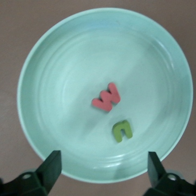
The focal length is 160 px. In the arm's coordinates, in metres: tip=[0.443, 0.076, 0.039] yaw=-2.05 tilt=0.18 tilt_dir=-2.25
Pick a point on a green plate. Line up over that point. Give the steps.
Green plate: at (33, 61)
Going straight down, the gripper lands at: (102, 140)
Gap right in the image ≈ -0.068 m
Gap up in the image ≈ 0.098 m
Image right, in the arm's axes = (cos(yaw), sin(yaw)) = (cos(-2.05), sin(-2.05)) = (-0.461, -0.887)
Image up, in the arm's axes = (-sin(yaw), cos(yaw)) = (0.887, -0.461)
Move = gap right * image right + gap up * image up = -0.068 * (-0.461, -0.887) + 0.098 * (0.887, -0.461) = (0.118, 0.015) m
Goal = tip + move = (0.443, 0.076) + (0.118, 0.015) = (0.561, 0.091) m
Length of the move = sqrt(0.118^2 + 0.015^2) = 0.119 m
Already lined up (within 0.02 m)? 0.119 >= 0.02, so no
